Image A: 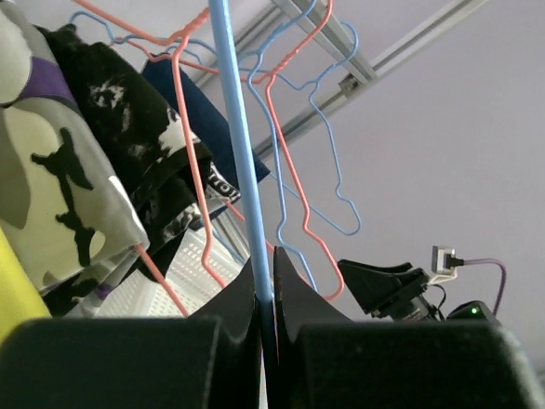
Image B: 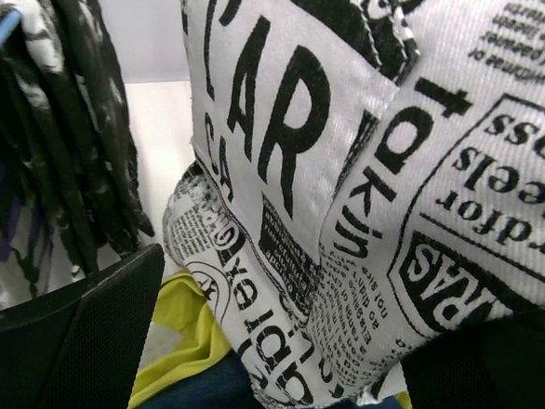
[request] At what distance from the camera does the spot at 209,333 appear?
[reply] 25.1 cm
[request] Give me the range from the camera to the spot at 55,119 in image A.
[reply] 28.5 cm
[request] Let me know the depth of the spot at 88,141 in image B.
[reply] 21.6 cm
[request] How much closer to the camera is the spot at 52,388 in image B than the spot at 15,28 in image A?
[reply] 22.5 cm
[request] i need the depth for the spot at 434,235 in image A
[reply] 79.9 cm
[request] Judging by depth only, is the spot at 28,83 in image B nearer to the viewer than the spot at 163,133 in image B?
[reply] yes
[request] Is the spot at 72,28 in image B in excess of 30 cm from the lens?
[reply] no
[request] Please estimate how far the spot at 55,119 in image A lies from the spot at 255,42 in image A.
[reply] 71.3 cm
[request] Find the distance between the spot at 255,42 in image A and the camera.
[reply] 90.2 cm
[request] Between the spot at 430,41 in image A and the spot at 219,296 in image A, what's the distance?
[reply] 72.4 cm
